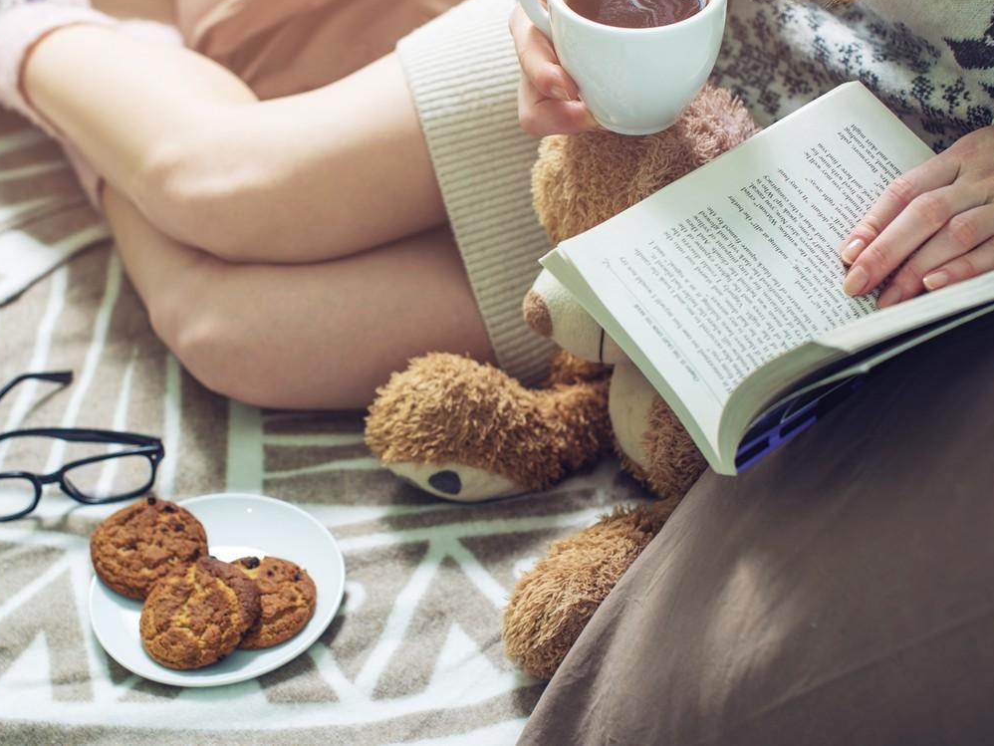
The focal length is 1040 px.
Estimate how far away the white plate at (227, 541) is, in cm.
80.1
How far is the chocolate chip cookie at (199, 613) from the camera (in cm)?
73.3
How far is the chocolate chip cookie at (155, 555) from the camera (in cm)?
78.2
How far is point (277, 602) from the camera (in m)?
0.757
